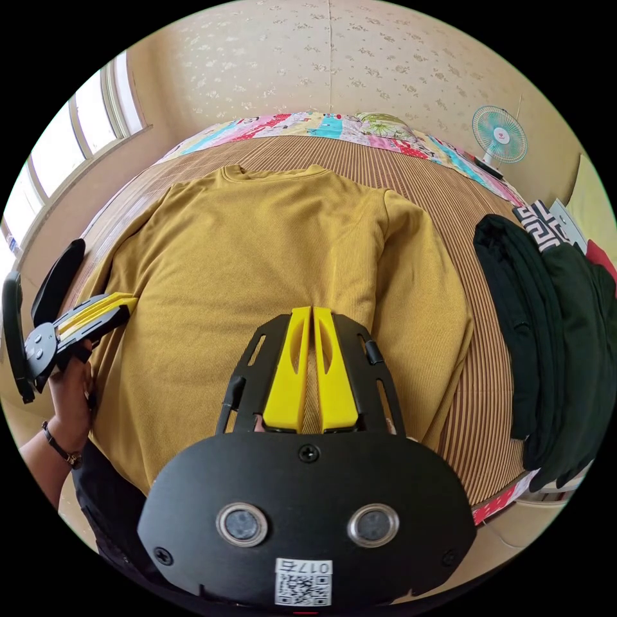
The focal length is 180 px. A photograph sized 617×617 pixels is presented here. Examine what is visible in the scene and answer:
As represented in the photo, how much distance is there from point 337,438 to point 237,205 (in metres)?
0.36

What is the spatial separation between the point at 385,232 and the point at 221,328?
0.797ft

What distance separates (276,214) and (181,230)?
0.587 ft

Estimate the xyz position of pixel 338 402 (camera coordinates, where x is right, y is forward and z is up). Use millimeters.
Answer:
(12, 65, -35)

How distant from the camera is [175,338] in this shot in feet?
0.58

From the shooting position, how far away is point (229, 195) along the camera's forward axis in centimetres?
29.8

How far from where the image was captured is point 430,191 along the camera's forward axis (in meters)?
0.36

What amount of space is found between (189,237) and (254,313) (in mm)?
199

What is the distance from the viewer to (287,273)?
0.717 feet

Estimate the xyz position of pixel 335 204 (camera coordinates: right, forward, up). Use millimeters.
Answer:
(50, 287, 195)

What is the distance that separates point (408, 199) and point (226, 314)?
443mm

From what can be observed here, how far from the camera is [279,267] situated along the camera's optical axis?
222 millimetres

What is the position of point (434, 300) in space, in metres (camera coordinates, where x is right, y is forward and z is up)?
(0.157, 0.188, 0.016)

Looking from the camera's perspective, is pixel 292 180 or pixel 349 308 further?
pixel 292 180

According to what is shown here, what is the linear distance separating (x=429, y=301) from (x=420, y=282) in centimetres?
3.0

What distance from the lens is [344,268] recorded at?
20.9cm

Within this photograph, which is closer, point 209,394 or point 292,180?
point 209,394

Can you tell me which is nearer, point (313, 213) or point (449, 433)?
point (449, 433)

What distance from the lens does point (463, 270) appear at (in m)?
0.24

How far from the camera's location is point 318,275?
221 millimetres

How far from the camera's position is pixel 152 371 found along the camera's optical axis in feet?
0.52
